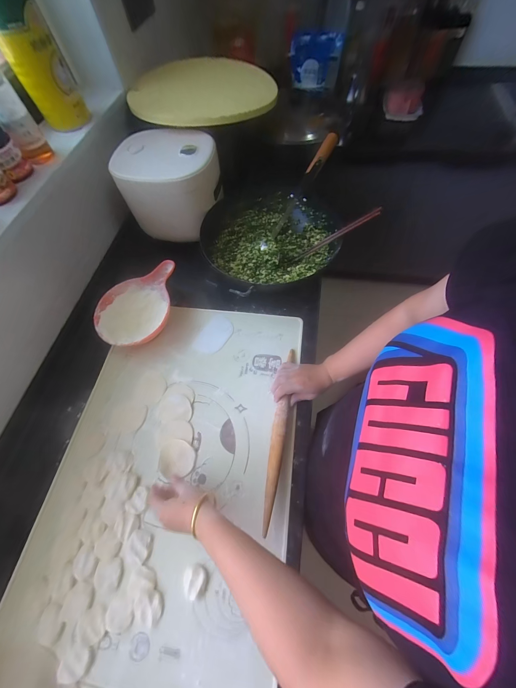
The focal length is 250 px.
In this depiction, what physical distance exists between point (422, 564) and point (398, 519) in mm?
25

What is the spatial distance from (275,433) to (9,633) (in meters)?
0.50

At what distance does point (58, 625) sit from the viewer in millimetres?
389

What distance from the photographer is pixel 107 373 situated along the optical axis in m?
0.57

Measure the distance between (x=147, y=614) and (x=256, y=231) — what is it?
81.6cm

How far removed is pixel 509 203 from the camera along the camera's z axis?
111.5cm

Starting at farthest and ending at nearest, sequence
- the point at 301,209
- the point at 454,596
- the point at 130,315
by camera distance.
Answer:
the point at 301,209, the point at 130,315, the point at 454,596

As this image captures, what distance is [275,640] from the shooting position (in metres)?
0.24

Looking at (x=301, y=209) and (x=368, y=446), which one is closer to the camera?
(x=368, y=446)

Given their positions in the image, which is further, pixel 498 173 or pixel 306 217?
pixel 498 173

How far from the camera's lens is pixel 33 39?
1.598 feet

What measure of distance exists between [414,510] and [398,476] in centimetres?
2.3

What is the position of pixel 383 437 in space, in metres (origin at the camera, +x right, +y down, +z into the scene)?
(0.107, 0.080, 0.217)

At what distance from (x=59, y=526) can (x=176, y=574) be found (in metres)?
0.22

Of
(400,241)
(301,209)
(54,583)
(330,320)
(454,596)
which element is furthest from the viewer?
(330,320)

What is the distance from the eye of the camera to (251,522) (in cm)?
42.7

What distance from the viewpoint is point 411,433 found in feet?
0.66

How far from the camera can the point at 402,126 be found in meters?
1.03

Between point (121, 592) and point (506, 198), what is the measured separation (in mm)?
1813

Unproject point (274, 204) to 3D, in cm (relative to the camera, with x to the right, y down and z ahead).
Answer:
(4.5, -39.1, 70.7)

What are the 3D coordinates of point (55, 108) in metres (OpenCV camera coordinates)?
(-0.456, -0.532, 0.571)

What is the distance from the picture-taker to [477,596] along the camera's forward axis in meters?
0.13
